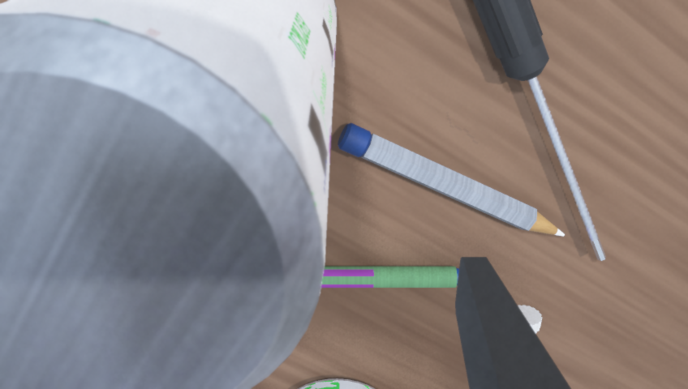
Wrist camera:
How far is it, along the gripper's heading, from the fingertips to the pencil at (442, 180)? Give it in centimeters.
7.3
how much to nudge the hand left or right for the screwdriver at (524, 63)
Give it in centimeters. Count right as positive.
6.3
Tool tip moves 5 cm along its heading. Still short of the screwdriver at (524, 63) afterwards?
yes
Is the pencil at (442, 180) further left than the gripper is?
no
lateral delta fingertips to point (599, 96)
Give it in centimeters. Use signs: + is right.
9.3
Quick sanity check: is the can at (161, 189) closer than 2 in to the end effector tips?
no
